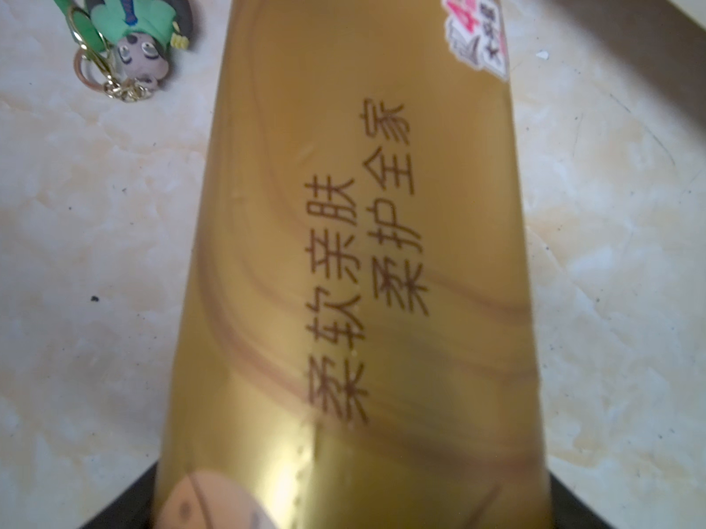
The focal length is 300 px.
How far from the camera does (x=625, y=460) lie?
0.133m

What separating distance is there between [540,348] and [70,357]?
8.31 inches

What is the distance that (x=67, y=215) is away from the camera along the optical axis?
0.138 metres

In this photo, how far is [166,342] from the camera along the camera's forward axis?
0.131m

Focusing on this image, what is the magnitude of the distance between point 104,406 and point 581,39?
0.295m

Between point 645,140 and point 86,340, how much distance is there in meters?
0.288

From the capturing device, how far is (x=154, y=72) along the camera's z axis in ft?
0.459

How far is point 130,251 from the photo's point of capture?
0.137 m

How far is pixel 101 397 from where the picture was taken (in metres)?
0.126

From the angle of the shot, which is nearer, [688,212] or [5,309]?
[5,309]

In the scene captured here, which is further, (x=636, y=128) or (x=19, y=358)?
(x=636, y=128)

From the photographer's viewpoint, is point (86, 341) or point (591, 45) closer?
point (86, 341)

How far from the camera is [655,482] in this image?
0.433ft

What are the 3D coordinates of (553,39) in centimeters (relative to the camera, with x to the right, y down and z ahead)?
(11.1, -11.7, 16.6)

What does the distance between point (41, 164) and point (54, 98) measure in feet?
0.113

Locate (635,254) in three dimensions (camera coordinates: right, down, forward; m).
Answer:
(0.137, -0.005, 0.148)

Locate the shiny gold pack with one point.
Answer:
(353, 274)

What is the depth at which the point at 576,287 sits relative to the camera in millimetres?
144
